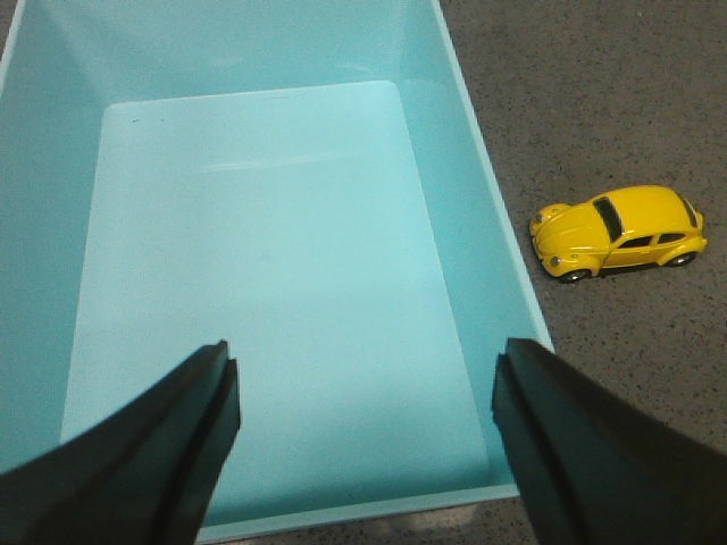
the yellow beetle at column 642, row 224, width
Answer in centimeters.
roughly 4.5 cm
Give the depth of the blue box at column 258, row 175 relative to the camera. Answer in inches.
roughly 14.9 in
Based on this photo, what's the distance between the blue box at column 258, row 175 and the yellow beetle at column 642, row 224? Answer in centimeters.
roughly 24.0 cm
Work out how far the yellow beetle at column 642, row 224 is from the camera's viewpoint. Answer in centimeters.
roughly 31.7 cm
